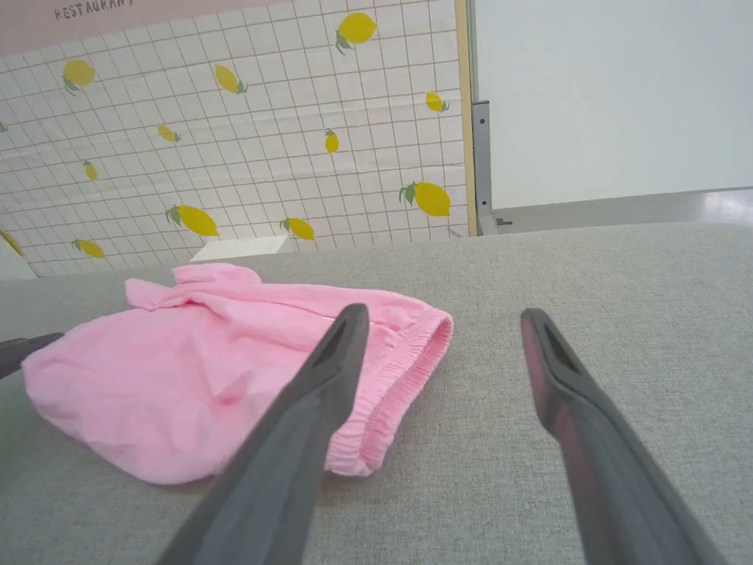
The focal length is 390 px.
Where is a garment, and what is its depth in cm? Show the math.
Pixel: (159, 379)
Opposite edges: (25, 381), (437, 363)
Apparent span = √((437 − 25)² + (381 − 363)²) = 412 px
Actual span ≈ 25.8 cm
Depth = focal length × actual span ÷ apparent span = 390 × 25.8 ÷ 412 = 24.4 cm
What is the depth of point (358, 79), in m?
0.762
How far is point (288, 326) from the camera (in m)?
0.269
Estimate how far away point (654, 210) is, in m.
1.076
